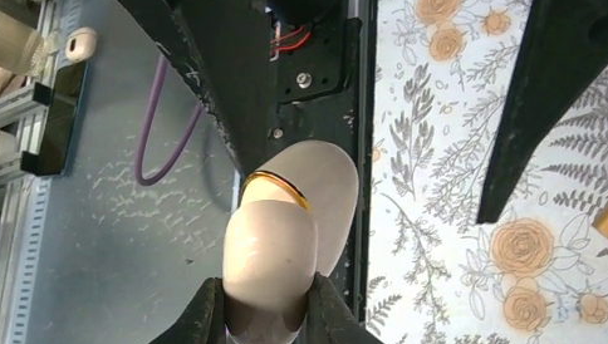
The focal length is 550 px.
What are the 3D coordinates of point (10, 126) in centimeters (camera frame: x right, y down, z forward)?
(-46.5, -7.3, 83.9)

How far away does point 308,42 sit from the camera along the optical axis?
52.3cm

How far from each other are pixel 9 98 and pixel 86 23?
0.169 meters

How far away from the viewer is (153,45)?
2.220 feet

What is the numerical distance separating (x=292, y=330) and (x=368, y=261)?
0.300 meters

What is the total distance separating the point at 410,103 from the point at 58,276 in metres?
0.479

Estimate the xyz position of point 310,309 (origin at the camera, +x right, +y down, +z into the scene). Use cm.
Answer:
(0.2, 3.3, 12.9)

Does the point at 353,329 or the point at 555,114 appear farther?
the point at 555,114

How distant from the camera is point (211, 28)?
15.4 centimetres

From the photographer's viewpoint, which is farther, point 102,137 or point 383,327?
point 102,137

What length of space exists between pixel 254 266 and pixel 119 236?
1.728 ft

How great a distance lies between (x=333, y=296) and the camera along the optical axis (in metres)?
0.123

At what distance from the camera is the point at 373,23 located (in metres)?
0.501

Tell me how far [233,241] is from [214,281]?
14 mm

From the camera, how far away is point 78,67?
2.484 ft

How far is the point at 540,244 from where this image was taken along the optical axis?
36.5 centimetres

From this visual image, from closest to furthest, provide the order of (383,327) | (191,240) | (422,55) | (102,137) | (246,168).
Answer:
(246,168) → (383,327) → (422,55) → (191,240) → (102,137)

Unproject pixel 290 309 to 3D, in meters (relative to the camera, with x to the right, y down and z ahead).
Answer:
(-0.003, 0.034, 0.130)

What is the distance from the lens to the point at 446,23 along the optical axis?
1.498 feet

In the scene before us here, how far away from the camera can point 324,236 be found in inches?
5.57

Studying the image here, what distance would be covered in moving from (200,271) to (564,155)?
0.329 meters

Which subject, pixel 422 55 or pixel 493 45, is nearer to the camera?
pixel 493 45

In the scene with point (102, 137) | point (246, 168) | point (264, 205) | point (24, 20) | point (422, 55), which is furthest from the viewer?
point (24, 20)
